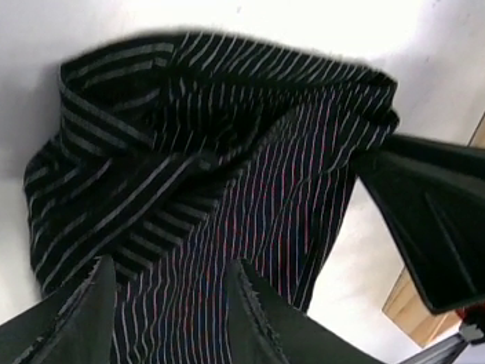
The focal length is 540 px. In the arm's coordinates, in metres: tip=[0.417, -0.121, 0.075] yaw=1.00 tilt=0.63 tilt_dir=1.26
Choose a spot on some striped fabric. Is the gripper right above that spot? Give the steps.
Striped fabric: pixel (199, 153)
Where the gripper would land: (129, 217)
Error right in the picture ≈ 0.026 m
Error up in the picture ≈ 0.013 m
Picture right, in the arm's axes = (cos(yaw), sin(yaw)) = (cos(1.00), sin(1.00)) = (0.540, 0.841)
Picture up, in the arm's axes = (-sin(yaw), cos(yaw)) = (-0.841, 0.540)
Move = error right · picture right + error up · picture up = 0.026 · (0.540, 0.841) + 0.013 · (-0.841, 0.540) = (0.003, 0.029) m
Target = tip + move = (0.417, -0.121) + (0.003, 0.029) = (0.420, -0.092) m
Distance to move = √(0.003² + 0.029²) = 0.029 m
Lined up (within 0.02 m)? 0.029 ≥ 0.02, so no
